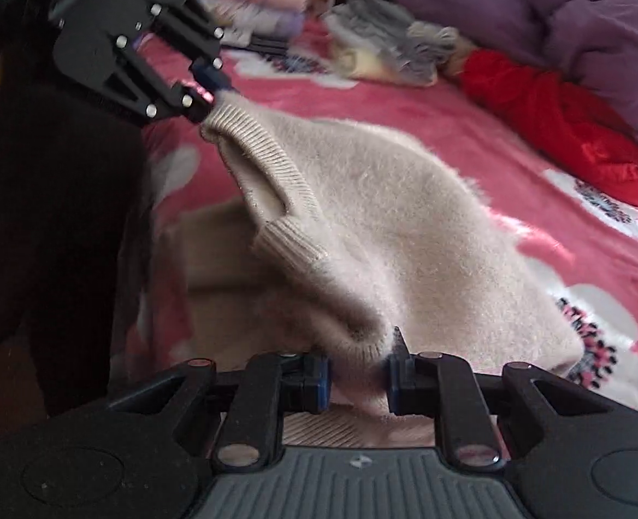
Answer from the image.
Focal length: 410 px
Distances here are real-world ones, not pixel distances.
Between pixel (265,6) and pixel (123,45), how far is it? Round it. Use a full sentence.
As the crow flies, pixel (123,45) to pixel (265,6) is 47 cm.
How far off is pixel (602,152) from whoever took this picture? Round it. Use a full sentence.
The camera sees pixel (602,152) at a depth of 58 cm.
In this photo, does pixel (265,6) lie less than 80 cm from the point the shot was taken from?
Yes.
